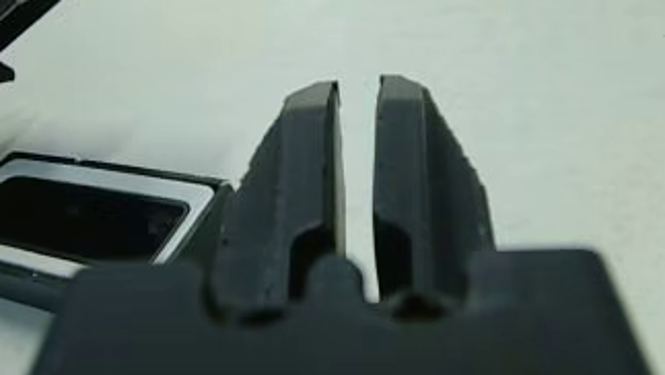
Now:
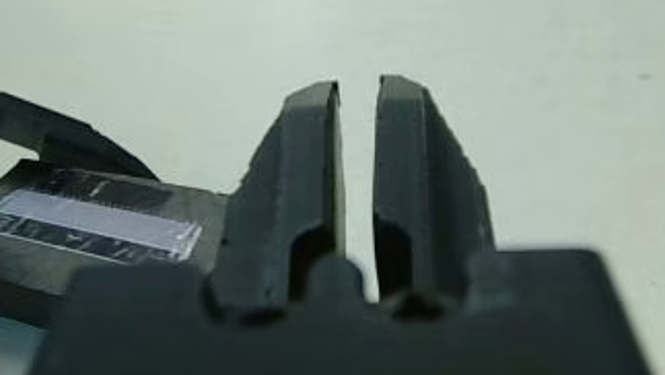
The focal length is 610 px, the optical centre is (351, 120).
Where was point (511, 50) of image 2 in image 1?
[524, 6]
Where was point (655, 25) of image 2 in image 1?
out of view
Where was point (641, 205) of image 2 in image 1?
[663, 169]
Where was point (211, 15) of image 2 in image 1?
out of view
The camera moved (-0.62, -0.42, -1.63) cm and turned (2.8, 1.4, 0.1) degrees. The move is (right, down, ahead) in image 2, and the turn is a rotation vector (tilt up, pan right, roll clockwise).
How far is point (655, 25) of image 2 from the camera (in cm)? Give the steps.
In image 1: out of view, so can't triangulate
Depth by eye ≈ 27.7 cm
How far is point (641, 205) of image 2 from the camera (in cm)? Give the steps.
In image 1: (663, 169)
Lens distortion: small
Without the rotation = (663, 169) rotated by (-2.8, -1.4, -0.1) degrees = (646, 198)
Parallax in y = 198 - 205 = -7 px, too small to triangulate
Depth by eye ≈ 20.2 cm
